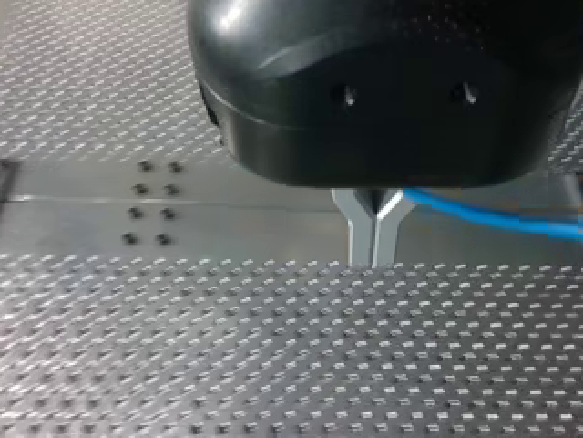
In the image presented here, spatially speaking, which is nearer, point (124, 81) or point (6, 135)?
point (6, 135)

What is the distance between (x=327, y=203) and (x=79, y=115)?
11.50 inches

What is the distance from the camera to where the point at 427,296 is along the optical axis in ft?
1.617

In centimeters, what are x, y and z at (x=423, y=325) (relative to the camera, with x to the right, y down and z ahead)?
(11.6, 9.3, 47.6)

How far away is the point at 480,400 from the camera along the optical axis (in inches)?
16.99

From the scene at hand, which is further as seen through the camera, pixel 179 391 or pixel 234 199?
pixel 234 199

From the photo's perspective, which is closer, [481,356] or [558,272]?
[481,356]

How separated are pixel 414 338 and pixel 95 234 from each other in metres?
0.308

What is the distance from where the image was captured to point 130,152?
594 millimetres

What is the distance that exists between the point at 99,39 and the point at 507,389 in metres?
0.608

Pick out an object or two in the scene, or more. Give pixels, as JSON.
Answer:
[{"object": "cable", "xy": [556, 229]}]

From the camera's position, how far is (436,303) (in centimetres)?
48.6

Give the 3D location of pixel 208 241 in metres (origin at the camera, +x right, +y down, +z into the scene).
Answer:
(-0.078, 0.022, 0.527)

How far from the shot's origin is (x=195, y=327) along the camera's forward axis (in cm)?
47.4

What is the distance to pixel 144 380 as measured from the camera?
17.63 inches

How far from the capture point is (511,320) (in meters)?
0.476

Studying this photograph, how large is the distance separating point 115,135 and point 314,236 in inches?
9.69

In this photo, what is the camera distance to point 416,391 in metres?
0.438
